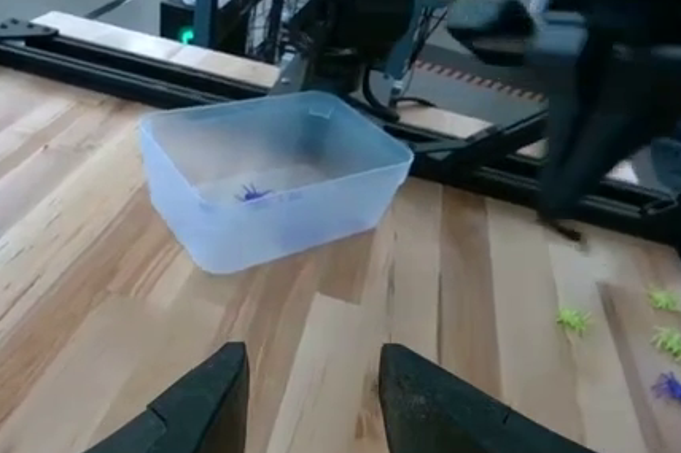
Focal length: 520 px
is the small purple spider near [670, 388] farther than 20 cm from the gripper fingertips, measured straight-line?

yes

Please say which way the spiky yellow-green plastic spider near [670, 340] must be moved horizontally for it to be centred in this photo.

left

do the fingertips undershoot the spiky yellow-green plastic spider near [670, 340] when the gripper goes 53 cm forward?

no

